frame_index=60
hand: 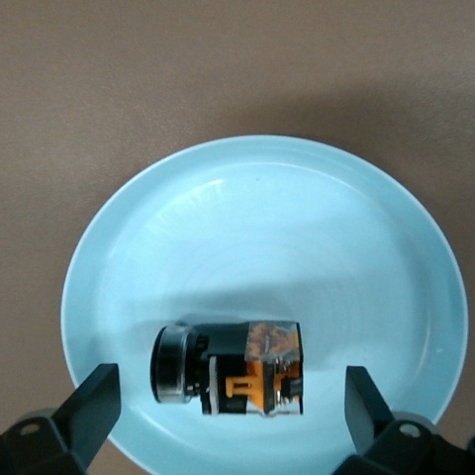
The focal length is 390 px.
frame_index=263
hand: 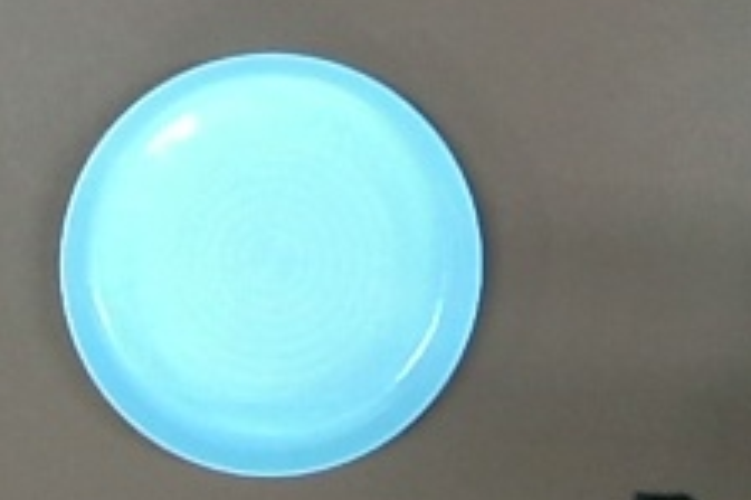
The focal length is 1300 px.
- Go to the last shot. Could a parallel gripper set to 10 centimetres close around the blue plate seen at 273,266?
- no
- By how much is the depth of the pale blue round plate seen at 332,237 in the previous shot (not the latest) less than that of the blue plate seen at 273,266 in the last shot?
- 40.8 centimetres
